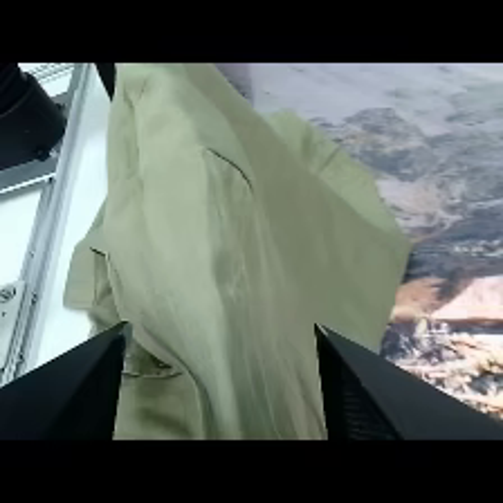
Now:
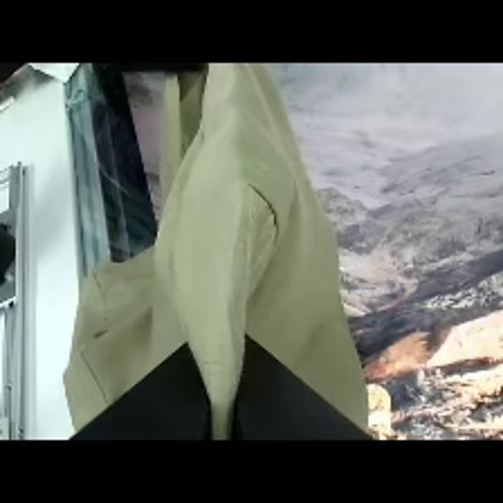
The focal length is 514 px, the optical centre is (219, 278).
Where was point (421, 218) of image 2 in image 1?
[483, 153]
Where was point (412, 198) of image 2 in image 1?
[477, 131]
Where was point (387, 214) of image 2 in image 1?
[445, 143]
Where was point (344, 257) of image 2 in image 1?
[384, 181]
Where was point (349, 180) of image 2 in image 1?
[413, 103]
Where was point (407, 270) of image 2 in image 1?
[452, 205]
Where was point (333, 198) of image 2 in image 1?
[388, 120]
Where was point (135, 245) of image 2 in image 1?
hidden
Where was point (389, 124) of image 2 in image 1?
out of view
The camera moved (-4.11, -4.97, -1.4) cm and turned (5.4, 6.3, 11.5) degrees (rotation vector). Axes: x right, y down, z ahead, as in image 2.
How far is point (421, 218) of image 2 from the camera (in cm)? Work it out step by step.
Same point in image 1: (483, 153)
Lens distortion: small
Without the rotation = (483, 153) rotated by (-5.4, -6.3, -11.5) degrees = (388, 166)
Shift in y = 166 - 218 = -52 px
Pixels from centre = 166 - 278 = -112 px
Depth = (focal length · move down - pixels from centre · move ahead) / shift = (514 · (-4.97) - (-112) · (-1.4)) / (-52) = (-2554.58 - 156.8) / (-52) = -2711.38 / (-52) = 52.1 cm
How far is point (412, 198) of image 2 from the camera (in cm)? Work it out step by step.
Same point in image 1: (477, 131)
Lens distortion: small
Without the rotation = (477, 131) rotated by (-5.4, -6.3, -11.5) degrees = (378, 148)
Shift in y = 148 - 198 = -50 px
Pixels from centre = 148 - 278 = -130 px
Depth = (focal length · move down - pixels from centre · move ahead) / shift = (514 · (-4.97) - (-130) · (-1.4)) / (-50) = (-2554.58 - 182) / (-50) = -2736.58 / (-50) = 54.7 cm
